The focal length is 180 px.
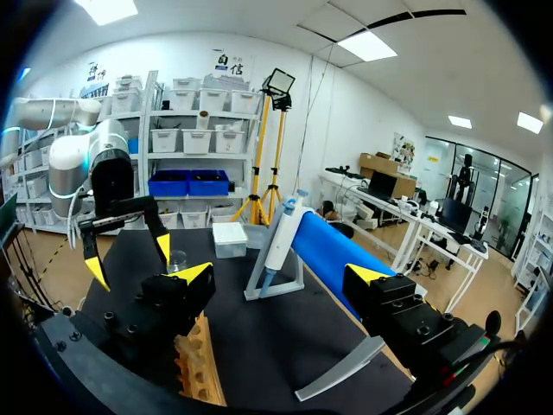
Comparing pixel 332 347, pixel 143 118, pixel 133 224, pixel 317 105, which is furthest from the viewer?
pixel 317 105

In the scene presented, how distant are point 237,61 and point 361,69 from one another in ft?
6.50

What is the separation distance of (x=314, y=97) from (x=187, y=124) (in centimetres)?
183.3

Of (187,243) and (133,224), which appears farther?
(133,224)

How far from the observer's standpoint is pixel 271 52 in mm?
1895

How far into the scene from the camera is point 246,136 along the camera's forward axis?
2.12 meters

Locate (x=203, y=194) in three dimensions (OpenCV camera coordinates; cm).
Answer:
(-75.4, -7.4, 168.3)

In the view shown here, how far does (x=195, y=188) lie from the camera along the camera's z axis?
162.0 centimetres

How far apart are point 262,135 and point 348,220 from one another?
184.7cm

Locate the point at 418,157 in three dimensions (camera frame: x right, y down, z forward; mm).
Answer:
(4090, -1319, 4131)

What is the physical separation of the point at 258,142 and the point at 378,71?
239.9 cm

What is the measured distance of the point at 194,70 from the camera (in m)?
1.63

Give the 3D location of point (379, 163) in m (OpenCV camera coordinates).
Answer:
(1.827, -0.708, 2.945)

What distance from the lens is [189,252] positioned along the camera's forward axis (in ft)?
1.81

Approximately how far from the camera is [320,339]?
12.21 inches

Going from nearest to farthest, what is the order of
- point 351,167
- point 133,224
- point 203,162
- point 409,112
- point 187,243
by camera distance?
point 187,243
point 133,224
point 203,162
point 351,167
point 409,112

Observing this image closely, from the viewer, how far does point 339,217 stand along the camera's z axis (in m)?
2.46

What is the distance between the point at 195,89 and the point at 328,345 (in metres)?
2.07

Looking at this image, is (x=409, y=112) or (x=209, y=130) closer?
(x=209, y=130)

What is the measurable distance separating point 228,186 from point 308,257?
5.721 ft

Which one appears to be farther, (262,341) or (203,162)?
(203,162)

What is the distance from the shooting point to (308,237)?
0.28m

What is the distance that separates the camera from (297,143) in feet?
8.37
